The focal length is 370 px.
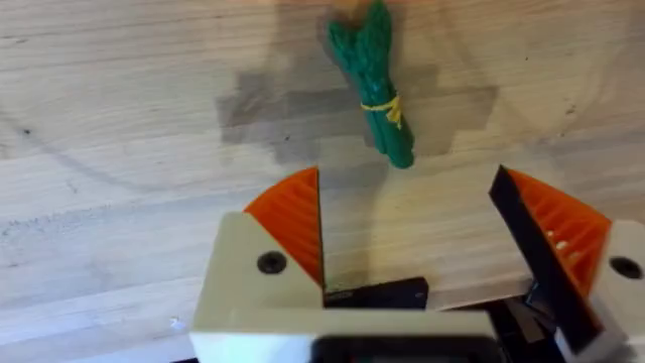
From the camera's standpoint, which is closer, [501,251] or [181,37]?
[181,37]

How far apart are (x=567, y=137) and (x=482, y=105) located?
0.085 m

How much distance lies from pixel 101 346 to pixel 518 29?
402 mm

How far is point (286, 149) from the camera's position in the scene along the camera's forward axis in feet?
0.808

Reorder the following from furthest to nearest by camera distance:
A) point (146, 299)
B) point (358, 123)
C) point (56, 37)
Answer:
1. point (146, 299)
2. point (358, 123)
3. point (56, 37)

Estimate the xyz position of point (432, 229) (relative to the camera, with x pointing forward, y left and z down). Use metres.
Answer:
(0.308, -0.095, 0.037)

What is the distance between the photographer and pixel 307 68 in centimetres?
21.9

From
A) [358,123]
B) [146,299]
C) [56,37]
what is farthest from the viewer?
[146,299]

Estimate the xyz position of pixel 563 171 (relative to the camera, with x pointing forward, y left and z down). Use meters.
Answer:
(0.301, -0.200, -0.011)

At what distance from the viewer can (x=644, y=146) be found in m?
0.301

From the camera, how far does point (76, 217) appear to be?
247mm

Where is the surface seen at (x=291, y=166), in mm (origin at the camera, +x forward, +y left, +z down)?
(253, 19, -13)

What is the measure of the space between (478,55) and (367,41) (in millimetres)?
96

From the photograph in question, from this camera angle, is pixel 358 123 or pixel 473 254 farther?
pixel 473 254

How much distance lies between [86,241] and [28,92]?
0.107 metres

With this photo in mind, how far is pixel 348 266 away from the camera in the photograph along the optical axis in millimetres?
315

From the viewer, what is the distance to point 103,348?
317 mm

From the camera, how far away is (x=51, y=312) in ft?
0.943

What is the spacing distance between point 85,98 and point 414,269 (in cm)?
28.0

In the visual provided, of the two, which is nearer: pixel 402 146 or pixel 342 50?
pixel 342 50

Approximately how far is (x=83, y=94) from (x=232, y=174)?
9.6 centimetres

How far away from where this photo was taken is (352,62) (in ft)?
0.631

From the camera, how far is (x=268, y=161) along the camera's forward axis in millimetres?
248
